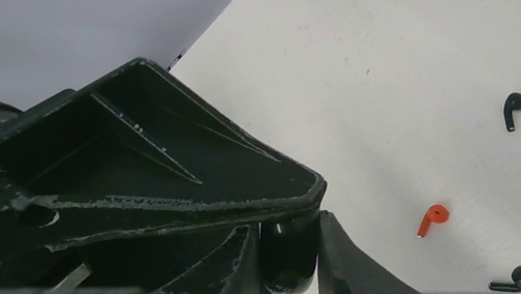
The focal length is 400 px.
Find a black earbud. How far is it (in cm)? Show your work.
Position in the image: (516, 101)
Endpoints: (505, 123), (520, 94)
Size in the image = √((520 - 505)² + (123 - 94)²) = 33 px
Actual size ≈ 2.7 cm
Depth = focal length × actual size / size in the image = 400 × 2.7 / 33 = 32.7 cm
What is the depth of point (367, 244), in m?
0.37
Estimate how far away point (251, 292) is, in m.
0.11
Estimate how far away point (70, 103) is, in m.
0.12
